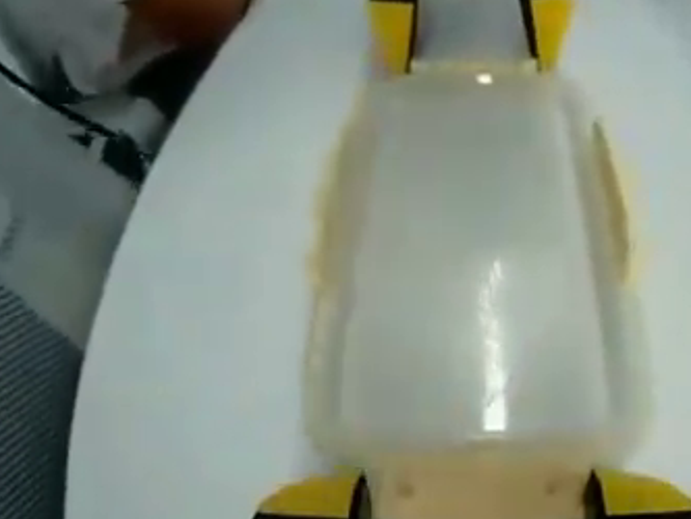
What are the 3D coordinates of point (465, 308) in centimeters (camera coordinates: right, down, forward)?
(3.8, 1.6, 13.6)

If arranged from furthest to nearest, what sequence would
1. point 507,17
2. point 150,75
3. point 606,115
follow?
point 150,75 > point 507,17 > point 606,115

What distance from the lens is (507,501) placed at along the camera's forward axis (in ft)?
0.347

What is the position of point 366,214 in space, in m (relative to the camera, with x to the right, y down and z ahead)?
(0.007, -0.016, 0.163)

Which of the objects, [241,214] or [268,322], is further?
[241,214]

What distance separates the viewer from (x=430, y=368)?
12.9 cm

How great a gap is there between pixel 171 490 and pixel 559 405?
144 millimetres

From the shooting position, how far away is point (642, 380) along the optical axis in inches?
4.59

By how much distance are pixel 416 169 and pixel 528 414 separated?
3.93 inches

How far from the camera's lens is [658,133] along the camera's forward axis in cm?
16.8

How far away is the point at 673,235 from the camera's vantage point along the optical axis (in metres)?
0.141

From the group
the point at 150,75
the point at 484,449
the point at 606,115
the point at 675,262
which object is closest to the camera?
the point at 484,449

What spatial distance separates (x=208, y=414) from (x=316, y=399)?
0.155 ft

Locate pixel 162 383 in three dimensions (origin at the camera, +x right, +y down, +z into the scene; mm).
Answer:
(-78, 48, 166)

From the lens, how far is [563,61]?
0.207 meters

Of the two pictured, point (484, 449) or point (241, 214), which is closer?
point (484, 449)

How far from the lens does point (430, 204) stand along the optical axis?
6.24 inches

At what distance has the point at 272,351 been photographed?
0.160m

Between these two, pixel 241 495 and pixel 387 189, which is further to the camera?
pixel 387 189

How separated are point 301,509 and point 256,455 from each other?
5.6 centimetres

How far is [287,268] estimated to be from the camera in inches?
6.96

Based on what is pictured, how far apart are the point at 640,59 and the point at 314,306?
0.231 m

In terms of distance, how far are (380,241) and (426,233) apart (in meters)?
0.016
